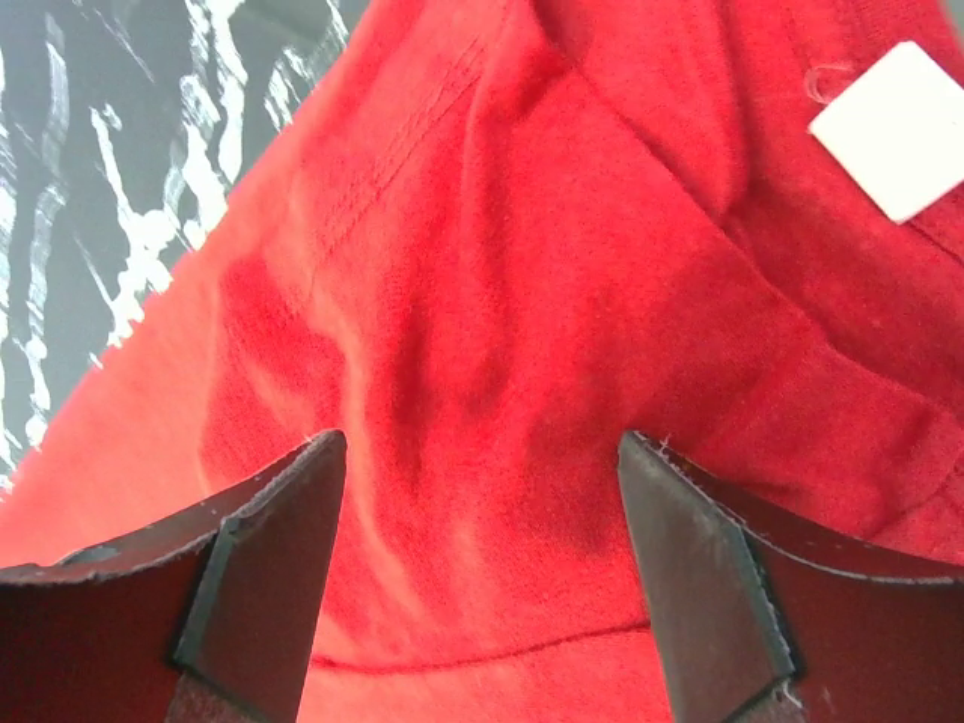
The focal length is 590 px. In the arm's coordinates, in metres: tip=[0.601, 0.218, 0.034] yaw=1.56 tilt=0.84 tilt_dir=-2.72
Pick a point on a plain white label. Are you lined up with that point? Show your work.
Plain white label: at (898, 128)
Going straight down, the gripper lands at: (495, 436)
Gap right in the picture ≈ 0.085 m
Gap up in the picture ≈ 0.070 m
Picture right, in the arm's axes = (cos(yaw), sin(yaw)) = (cos(1.56), sin(1.56)) = (0.011, 1.000)
Picture up, in the arm's axes = (-sin(yaw), cos(yaw)) = (-1.000, 0.011)
Move = gap right × picture right + gap up × picture up = 0.085 × (0.011, 1.000) + 0.070 × (-1.000, 0.011) = (-0.069, 0.086) m
Target = tip + move = (0.601, 0.218) + (-0.069, 0.086) = (0.532, 0.304) m
Length of the move = √((-0.069)² + 0.086²) = 0.110 m
Lined up (within 0.02 m)? 0.110 ≥ 0.02, so no
